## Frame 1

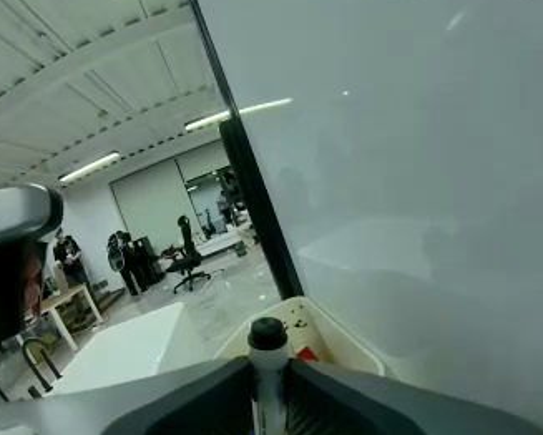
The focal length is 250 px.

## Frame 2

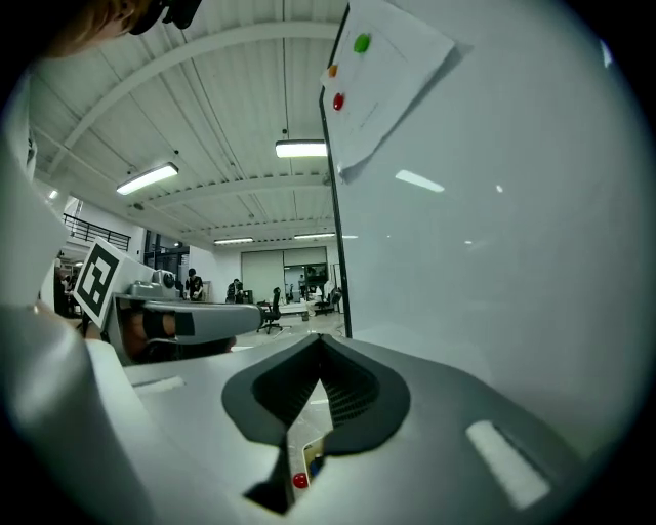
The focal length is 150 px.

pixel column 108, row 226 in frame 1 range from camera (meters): 4.0
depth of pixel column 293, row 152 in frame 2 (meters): 1.4
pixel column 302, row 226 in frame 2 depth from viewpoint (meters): 3.8
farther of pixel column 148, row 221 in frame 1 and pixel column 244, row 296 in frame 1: pixel column 148, row 221 in frame 1
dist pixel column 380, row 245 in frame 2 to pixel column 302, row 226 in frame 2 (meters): 3.8
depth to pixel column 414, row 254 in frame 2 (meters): 0.1
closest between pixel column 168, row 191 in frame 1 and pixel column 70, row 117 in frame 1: pixel column 70, row 117 in frame 1
